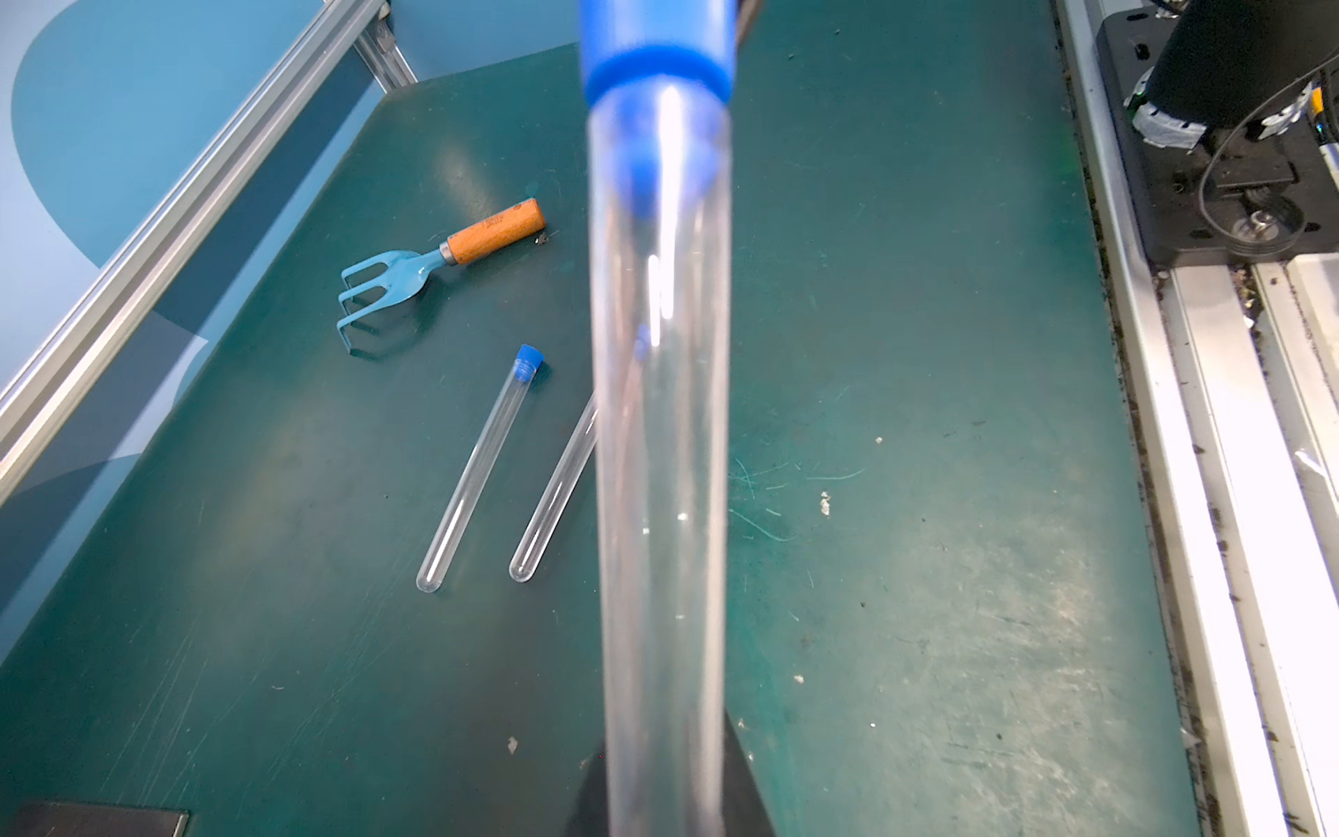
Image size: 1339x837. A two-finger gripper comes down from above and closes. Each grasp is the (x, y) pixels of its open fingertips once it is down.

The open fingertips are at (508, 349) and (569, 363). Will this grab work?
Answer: Yes

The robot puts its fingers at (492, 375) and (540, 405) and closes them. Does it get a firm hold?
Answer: No

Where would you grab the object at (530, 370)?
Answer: [[512, 347], [564, 370]]

